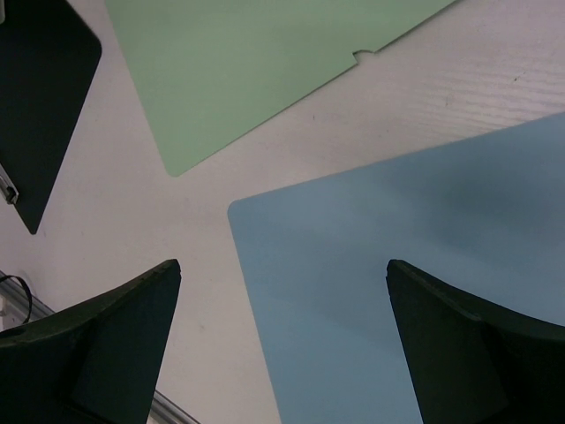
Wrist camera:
Prompt: Determine whether the point at (134, 41) is located at a distance greater than 600 millimeters from the camera.
Response: no

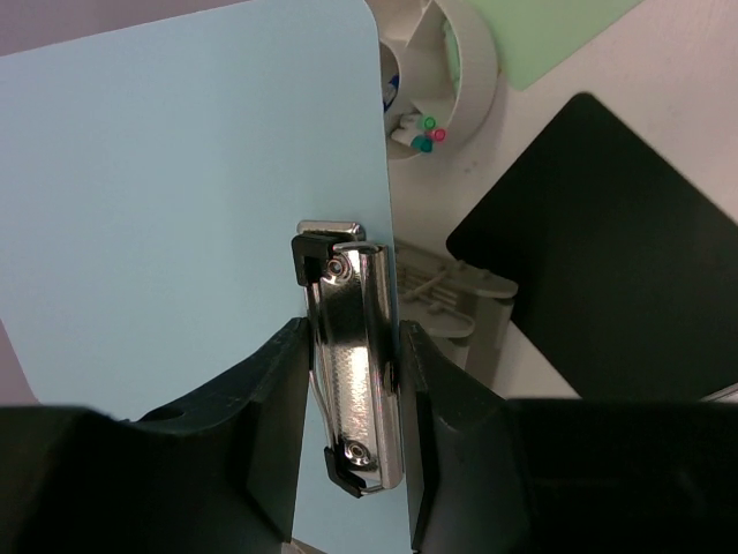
Prompt: Determine whether the point at (371, 384) is located at a distance greater than 200 millimeters from the camera.
Response: no

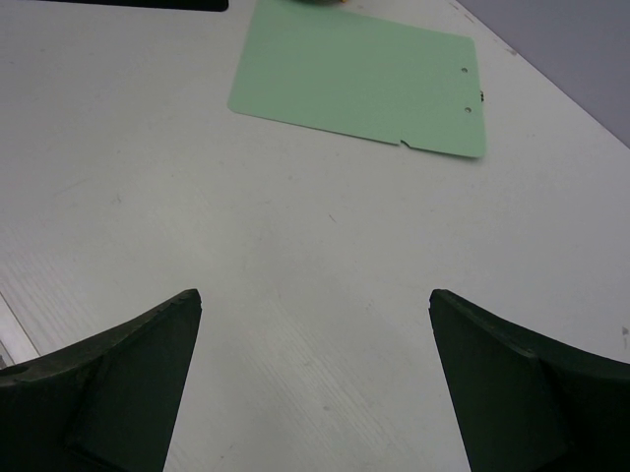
Prompt: Determine whether the point at (569, 271) is located at a distance greater than 960 millimeters from the camera.
Response: no

